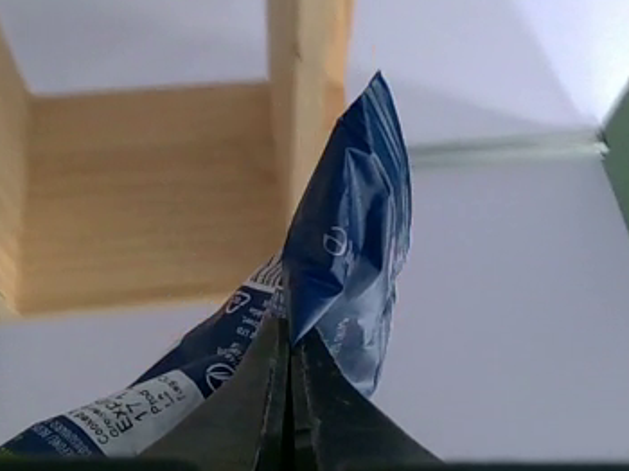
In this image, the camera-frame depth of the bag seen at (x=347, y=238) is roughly 13.9 cm.
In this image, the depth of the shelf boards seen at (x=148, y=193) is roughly 55.4 cm.
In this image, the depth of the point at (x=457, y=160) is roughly 103.4 cm.
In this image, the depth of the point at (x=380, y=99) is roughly 15.1 cm.
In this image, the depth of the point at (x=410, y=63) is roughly 86.1 cm.
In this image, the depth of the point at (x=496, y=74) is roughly 90.2 cm.
